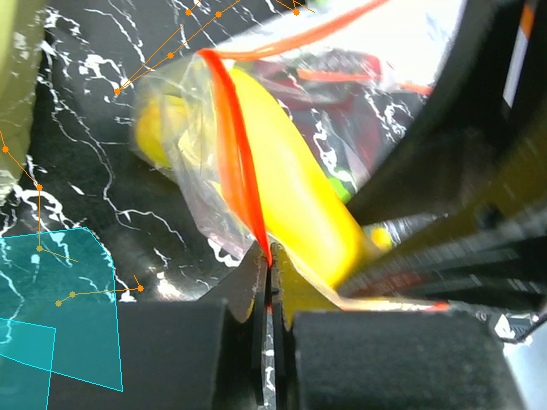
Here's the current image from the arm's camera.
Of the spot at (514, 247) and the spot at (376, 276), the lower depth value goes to the spot at (514, 247).
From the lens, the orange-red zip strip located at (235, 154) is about 13.8cm away.
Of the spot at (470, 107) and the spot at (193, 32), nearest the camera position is the spot at (470, 107).
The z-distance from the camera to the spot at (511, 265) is 11.9cm.
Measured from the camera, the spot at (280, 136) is 14.3cm away.
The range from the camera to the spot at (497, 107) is 12.3cm.
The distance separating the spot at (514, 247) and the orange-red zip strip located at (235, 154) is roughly 10.7cm.
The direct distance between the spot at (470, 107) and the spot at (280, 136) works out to 7.3cm.
